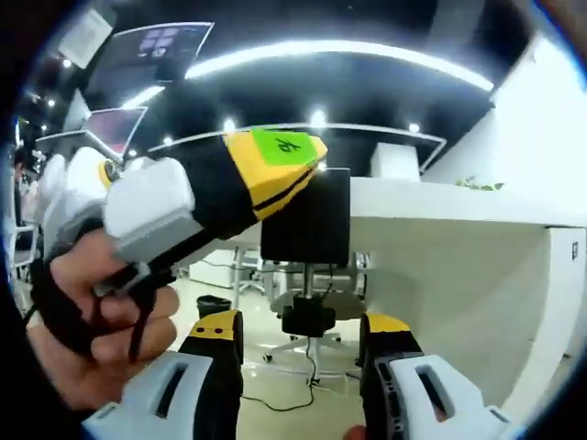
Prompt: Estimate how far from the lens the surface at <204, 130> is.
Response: Depth: 10.7 feet.

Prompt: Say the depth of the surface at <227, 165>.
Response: About 0.2 feet.

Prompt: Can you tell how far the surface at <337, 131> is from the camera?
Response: Looks like 10.5 feet.

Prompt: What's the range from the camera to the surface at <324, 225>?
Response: Somewhere near 0.3 feet.

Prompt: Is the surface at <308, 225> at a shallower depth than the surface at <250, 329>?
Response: Yes

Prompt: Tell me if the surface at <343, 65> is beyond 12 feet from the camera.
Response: No

